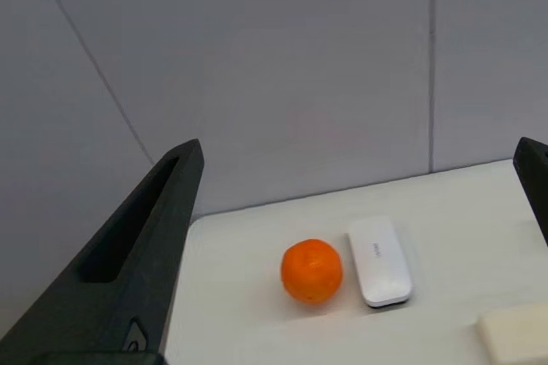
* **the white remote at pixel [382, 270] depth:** 510 mm.
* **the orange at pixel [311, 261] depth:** 488 mm.
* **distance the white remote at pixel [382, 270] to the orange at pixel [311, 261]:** 91 mm.
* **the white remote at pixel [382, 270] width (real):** 62 mm.
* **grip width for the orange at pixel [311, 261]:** 73 mm.
